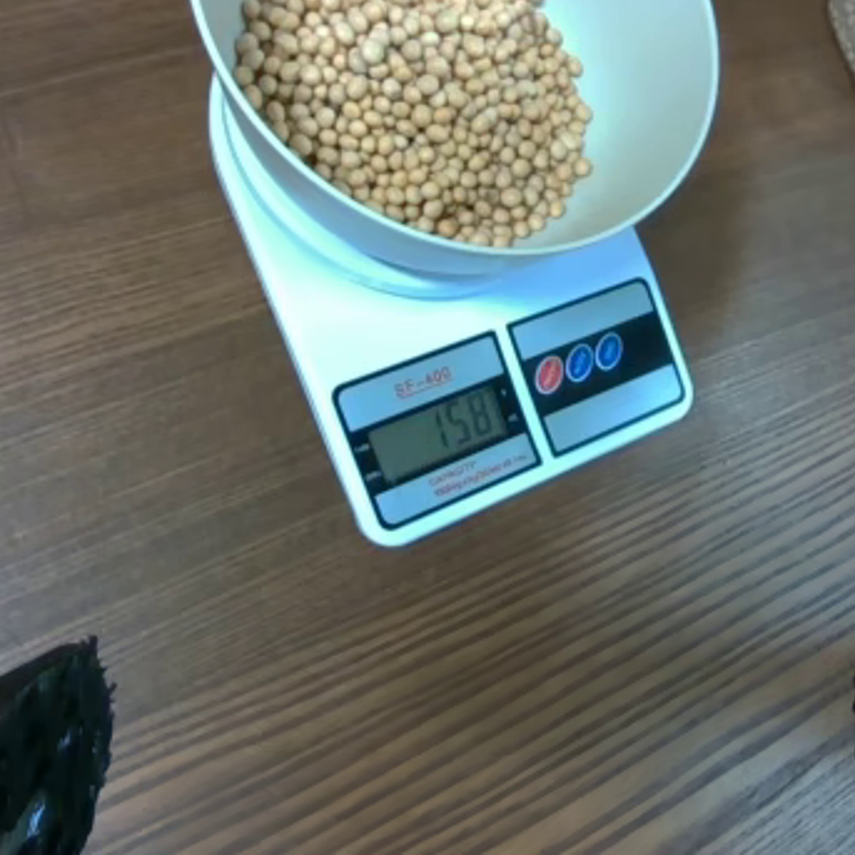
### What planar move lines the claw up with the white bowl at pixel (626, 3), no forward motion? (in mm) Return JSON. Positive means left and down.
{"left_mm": -46, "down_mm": -76}

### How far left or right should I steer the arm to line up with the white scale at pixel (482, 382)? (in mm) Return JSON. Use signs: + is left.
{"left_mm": 7}

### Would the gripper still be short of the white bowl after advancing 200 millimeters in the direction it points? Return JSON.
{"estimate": true}

